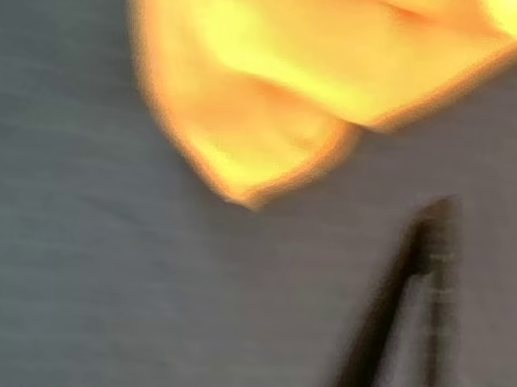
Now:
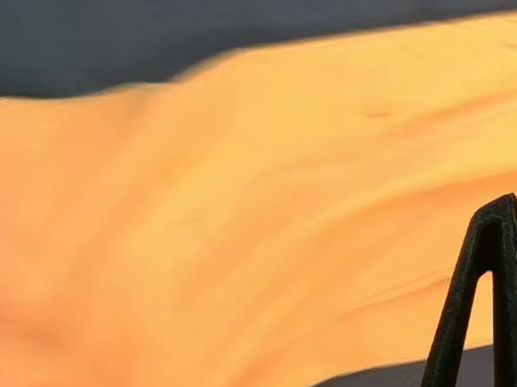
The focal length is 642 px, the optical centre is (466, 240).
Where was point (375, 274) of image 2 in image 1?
out of view
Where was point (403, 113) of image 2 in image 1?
out of view
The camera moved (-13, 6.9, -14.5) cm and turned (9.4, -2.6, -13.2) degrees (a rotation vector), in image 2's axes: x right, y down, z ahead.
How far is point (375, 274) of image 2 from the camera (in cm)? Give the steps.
In image 1: out of view, so can't triangulate
Depth ~ 26.0 cm
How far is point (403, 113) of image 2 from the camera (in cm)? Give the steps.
In image 1: out of view, so can't triangulate
Depth ~ 26.6 cm
